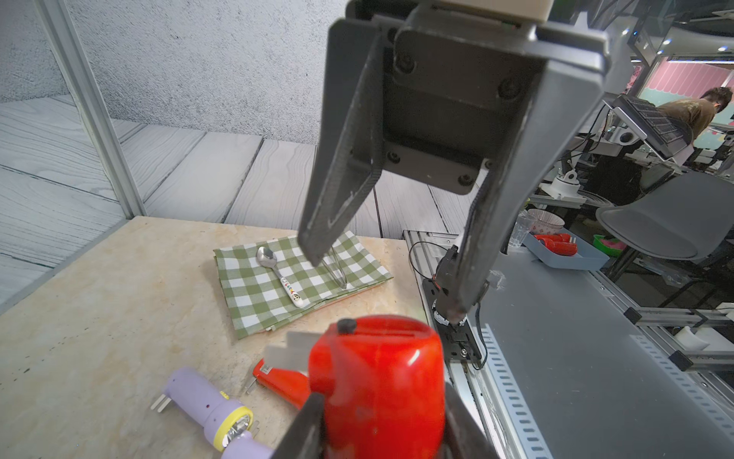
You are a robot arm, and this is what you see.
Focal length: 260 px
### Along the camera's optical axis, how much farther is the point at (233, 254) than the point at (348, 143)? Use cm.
43.1 cm.

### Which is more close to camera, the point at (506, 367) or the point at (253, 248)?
The point at (506, 367).

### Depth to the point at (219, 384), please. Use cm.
35.7 cm.

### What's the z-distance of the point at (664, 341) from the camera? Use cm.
56.3 cm.

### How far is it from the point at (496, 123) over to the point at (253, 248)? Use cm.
54.7 cm.

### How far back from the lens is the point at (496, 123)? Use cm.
10.6 cm.

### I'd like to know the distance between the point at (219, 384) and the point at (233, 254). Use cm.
24.1 cm.

